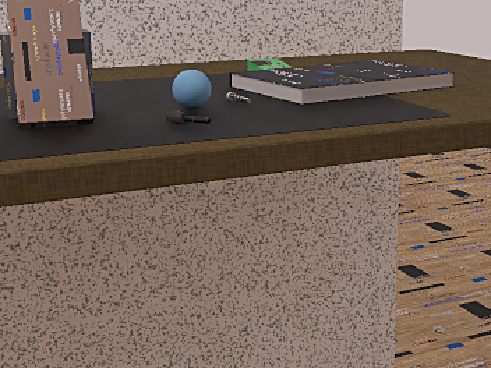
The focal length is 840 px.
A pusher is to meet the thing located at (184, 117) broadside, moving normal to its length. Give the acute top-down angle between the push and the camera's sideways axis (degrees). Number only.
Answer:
57
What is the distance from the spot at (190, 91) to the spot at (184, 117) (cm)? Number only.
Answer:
8
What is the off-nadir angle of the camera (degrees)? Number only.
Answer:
75
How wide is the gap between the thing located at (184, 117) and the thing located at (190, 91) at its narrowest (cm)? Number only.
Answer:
6
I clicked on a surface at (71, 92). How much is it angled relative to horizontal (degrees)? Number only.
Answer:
55
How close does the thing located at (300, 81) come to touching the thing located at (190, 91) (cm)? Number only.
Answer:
9
